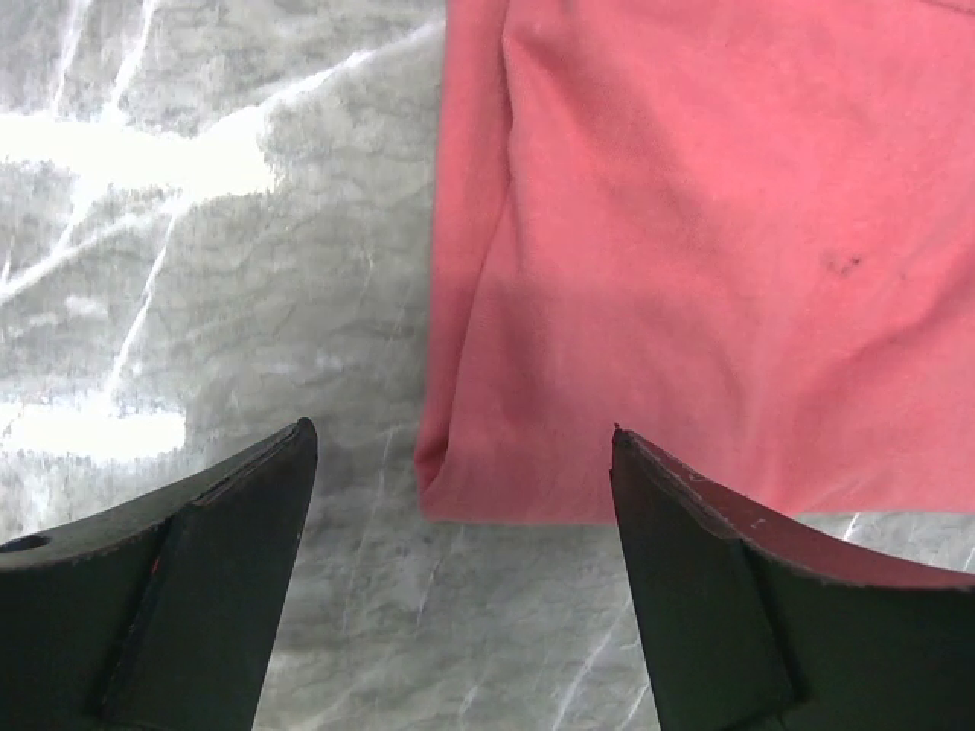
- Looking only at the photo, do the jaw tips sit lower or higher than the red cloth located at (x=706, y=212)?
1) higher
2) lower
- 2) lower
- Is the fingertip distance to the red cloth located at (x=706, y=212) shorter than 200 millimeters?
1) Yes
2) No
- 1) Yes
